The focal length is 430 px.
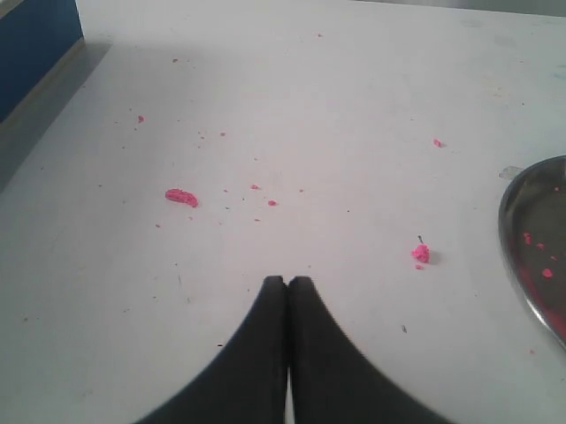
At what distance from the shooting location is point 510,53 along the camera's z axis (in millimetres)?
565

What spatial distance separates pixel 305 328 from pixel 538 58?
23.67 inches

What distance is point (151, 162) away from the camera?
1.142ft

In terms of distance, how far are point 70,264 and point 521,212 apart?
316 mm

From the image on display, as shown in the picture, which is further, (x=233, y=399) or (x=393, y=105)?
(x=393, y=105)

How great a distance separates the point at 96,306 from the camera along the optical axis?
251 millimetres

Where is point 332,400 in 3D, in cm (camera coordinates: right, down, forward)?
(0.7, 3.0, 6.4)

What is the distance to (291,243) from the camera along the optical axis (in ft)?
0.973

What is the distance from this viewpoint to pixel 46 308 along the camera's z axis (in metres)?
0.247

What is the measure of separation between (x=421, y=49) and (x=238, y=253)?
15.94 inches

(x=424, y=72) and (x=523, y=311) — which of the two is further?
(x=424, y=72)

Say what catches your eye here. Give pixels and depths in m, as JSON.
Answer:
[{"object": "steel plate", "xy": [531, 266], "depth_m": 0.297}]

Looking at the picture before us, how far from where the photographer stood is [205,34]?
547mm

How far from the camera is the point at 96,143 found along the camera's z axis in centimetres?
36.1

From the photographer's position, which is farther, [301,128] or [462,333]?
[301,128]

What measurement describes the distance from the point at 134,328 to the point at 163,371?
31 millimetres

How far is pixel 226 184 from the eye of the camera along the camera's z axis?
1.101ft

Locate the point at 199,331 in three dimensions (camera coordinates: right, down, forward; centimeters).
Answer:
(-4.6, 7.8, 24.4)
